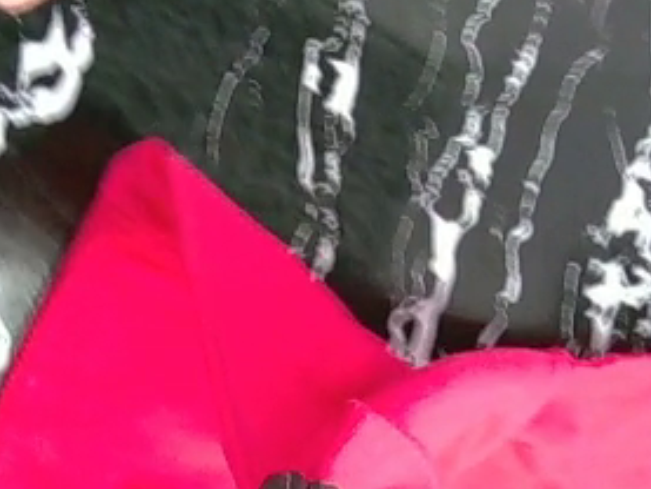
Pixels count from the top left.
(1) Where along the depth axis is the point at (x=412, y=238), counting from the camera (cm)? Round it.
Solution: 32 cm
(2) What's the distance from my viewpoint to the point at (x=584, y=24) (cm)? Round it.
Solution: 35 cm
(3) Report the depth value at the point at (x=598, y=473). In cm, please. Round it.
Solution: 41 cm
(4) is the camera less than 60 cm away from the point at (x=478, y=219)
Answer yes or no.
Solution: Yes
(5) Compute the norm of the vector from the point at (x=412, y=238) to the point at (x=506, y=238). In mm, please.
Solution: 45 mm
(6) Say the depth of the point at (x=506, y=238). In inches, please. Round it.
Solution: 14 in
